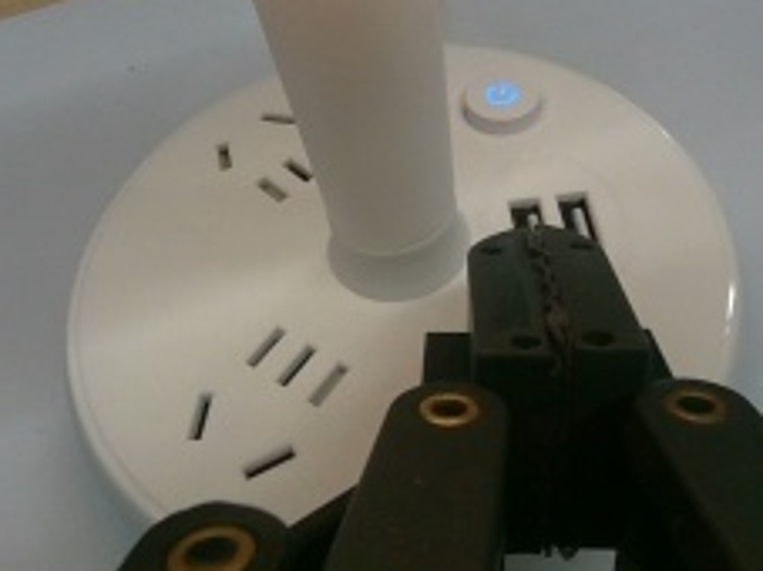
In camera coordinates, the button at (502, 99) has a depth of 14.5cm.
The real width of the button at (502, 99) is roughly 1.5cm.
